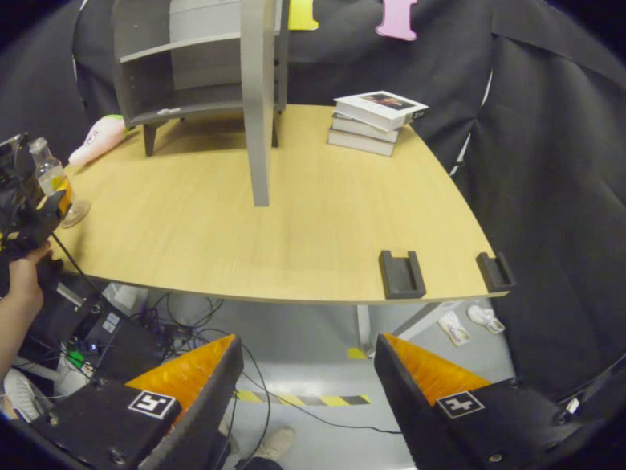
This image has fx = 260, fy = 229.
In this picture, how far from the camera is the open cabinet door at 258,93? Estimated at 14.5 cm.
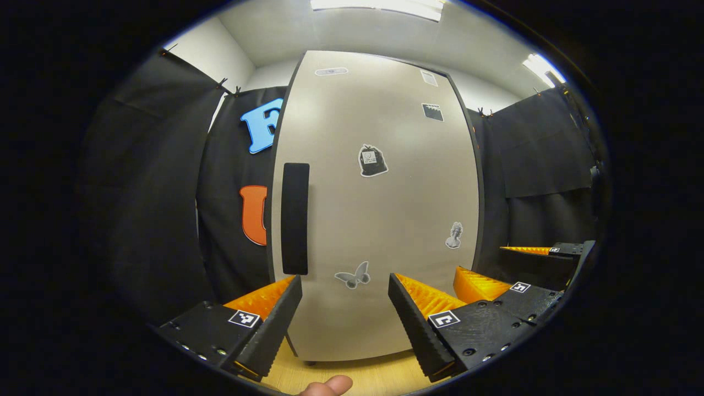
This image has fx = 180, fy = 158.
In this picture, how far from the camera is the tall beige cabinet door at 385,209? Estimated at 24.5 cm.
